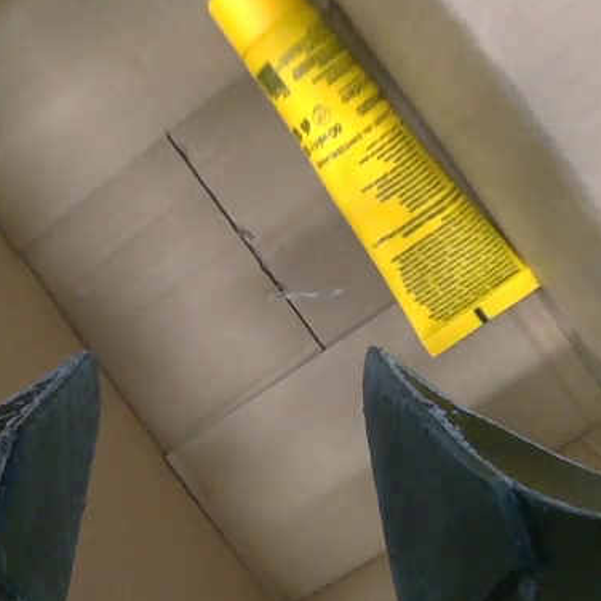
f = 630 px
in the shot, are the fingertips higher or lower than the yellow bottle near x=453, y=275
Lower
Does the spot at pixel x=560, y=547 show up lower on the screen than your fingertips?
Yes
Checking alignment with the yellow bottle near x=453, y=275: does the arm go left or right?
Right
